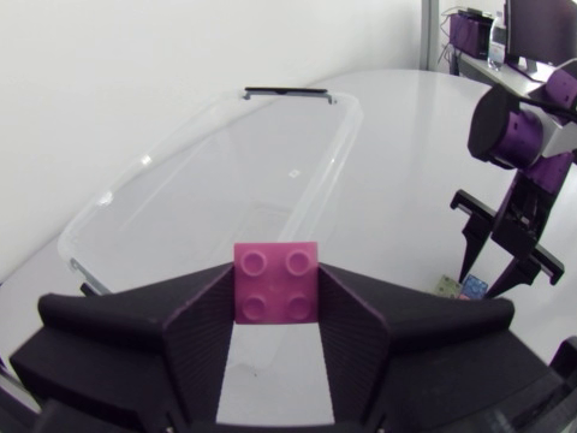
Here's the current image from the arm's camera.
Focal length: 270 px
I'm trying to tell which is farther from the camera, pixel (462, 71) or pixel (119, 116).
Pixel (462, 71)
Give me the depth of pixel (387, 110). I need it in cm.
59.6 cm
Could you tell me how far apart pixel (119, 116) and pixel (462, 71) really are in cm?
152.6 cm
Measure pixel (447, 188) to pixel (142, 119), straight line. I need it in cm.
59.3 cm
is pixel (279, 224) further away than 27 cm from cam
Yes
